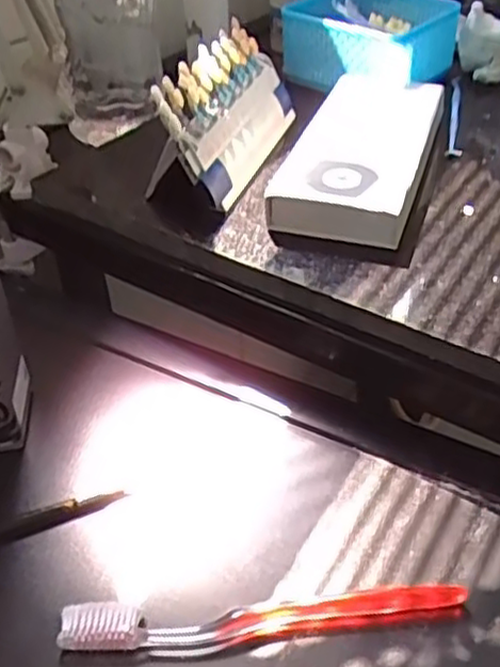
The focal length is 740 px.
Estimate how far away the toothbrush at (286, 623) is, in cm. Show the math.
Edges: (59, 631), (462, 610)
Real size across the view ≈ 19.0 cm
Apparent size = sqrt((462 - 59)^2 + (631 - 610)^2) = 404 px
Distance from the camera = focal length * real size / apparent size = 740 * 19.0 / 404 = 34.8 cm
